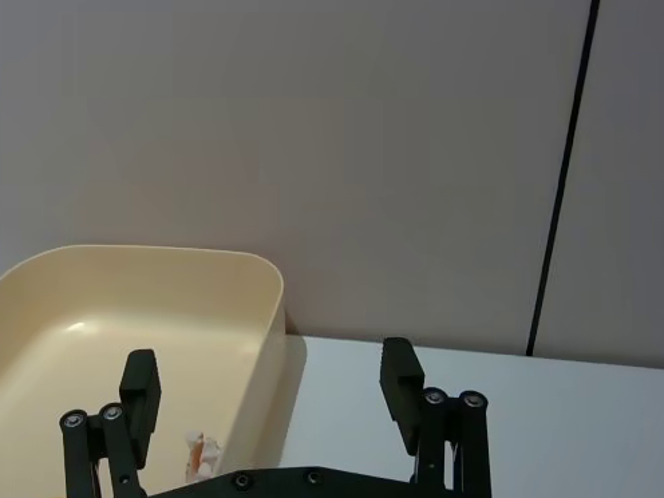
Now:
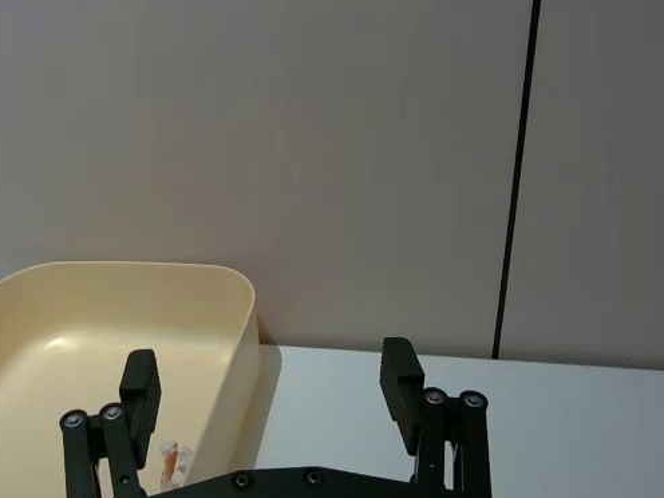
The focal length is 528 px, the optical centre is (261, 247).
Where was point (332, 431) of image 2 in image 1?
[360, 426]
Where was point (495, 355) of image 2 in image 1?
[530, 352]
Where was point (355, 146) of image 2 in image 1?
[393, 131]
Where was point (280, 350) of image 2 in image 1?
[305, 340]
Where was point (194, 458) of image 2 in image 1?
[225, 449]
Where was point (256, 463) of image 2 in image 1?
[279, 460]
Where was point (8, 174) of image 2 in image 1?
[31, 154]
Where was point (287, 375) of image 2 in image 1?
[311, 367]
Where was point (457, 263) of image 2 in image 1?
[494, 256]
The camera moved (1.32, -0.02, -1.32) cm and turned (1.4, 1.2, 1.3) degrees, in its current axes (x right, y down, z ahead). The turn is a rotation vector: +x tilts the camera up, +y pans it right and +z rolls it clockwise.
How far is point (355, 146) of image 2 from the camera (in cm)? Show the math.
Same point in image 1: (393, 131)
Lens distortion: small
Without the rotation = (393, 131) rotated by (-1.4, -1.2, -1.3) degrees = (378, 142)
Parallax in x = 378 - 355 = 23 px
Pixels from centre = 378 - 261 = 117 px
Depth = (focal length * move right - pixels from centre * move ahead) / parallax = (528 * 1.32 - 117 * (-1.32)) / 23 = (696.96 - (-154.44)) / 23 = 851.4 / 23 = 37.0 cm
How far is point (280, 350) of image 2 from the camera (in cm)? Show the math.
Same point in image 1: (305, 340)
Lens distortion: small
Without the rotation = (305, 340) rotated by (-1.4, -1.2, -1.3) degrees = (296, 352)
Parallax in x = 296 - 280 = 16 px
Pixels from centre = 296 - 261 = 35 px
Depth = (focal length * move right - pixels from centre * move ahead) / parallax = (528 * 1.32 - 35 * (-1.32)) / 16 = (696.96 - (-46.2)) / 16 = 743.16 / 16 = 46.4 cm
